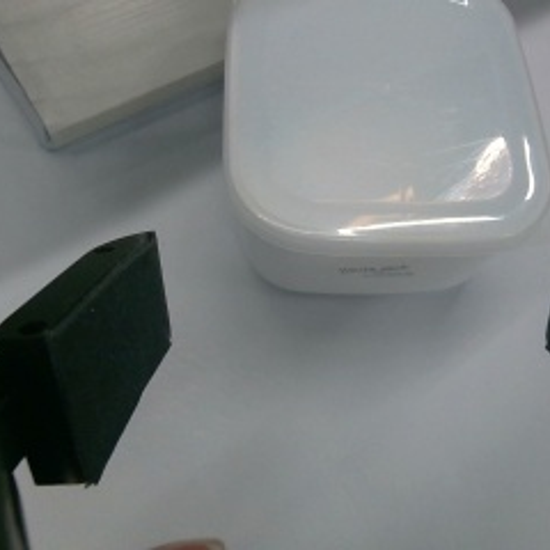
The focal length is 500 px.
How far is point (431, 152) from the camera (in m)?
0.168
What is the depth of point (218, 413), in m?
0.191
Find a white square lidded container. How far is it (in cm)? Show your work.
Pixel: (386, 161)
Opposite edges: (223, 147), (546, 147)
Size in pixels = 546 - 223 = 323 px
Actual size ≈ 11.2 cm
Distance from the camera = focal length · actual size / size in pixels = 500 · 11.2 / 323 = 17.3 cm
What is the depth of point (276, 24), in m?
0.182
